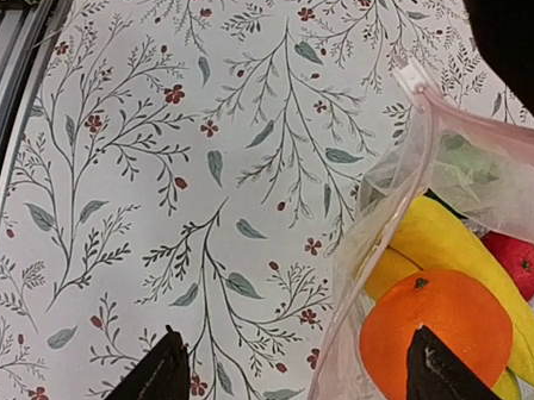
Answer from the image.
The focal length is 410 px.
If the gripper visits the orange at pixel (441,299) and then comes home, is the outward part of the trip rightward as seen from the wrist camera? Yes
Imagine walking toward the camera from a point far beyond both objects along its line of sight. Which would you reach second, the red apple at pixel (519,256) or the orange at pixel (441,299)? The orange
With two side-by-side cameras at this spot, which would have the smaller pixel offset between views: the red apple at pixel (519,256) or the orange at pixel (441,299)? The red apple
